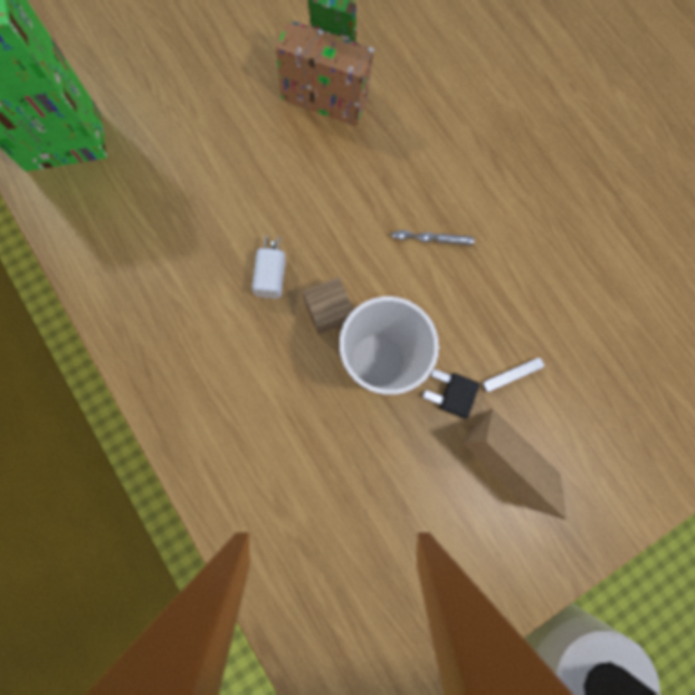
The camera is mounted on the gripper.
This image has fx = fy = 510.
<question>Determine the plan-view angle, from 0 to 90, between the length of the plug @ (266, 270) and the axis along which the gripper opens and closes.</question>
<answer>About 85°.</answer>
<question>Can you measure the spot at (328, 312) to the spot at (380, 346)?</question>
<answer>About 6.6 cm.</answer>
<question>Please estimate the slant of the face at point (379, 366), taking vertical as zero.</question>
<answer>About 90°.</answer>
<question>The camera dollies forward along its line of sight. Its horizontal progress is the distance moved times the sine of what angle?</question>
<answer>About 11°.</answer>
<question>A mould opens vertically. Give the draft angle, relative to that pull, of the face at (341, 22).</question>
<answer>About 11°.</answer>
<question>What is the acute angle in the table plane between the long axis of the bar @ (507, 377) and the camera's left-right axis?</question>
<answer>About 24°.</answer>
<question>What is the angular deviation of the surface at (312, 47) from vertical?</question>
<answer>About 89°.</answer>
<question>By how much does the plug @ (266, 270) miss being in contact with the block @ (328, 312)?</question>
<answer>About 2.2 cm.</answer>
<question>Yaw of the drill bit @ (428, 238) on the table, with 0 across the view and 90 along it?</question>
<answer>About 5°.</answer>
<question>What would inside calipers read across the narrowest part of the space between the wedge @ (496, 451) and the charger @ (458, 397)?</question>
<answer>About 1.2 cm.</answer>
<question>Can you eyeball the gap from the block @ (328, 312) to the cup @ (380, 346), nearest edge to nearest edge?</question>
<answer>About 1.4 cm.</answer>
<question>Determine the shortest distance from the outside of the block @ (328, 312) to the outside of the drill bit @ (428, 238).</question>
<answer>About 7.6 cm.</answer>
